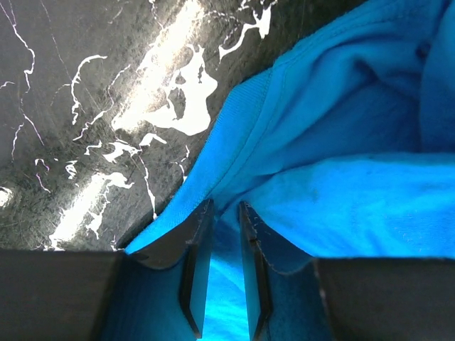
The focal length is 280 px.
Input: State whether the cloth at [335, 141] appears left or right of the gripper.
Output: Easy: right.
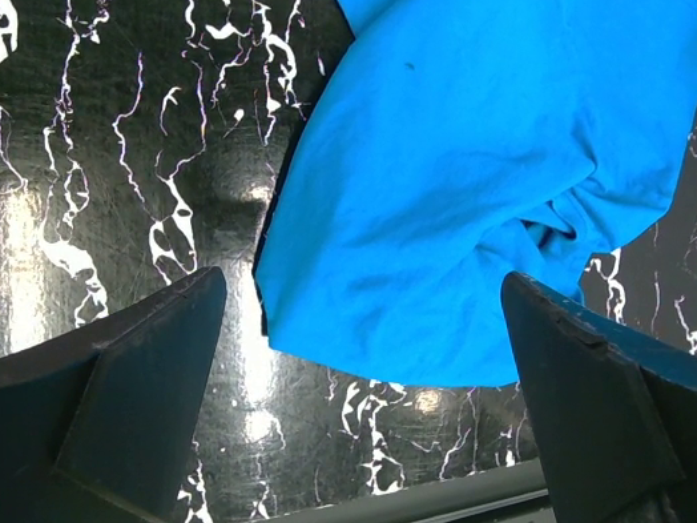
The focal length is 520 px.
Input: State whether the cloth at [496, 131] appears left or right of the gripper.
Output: Easy: right.
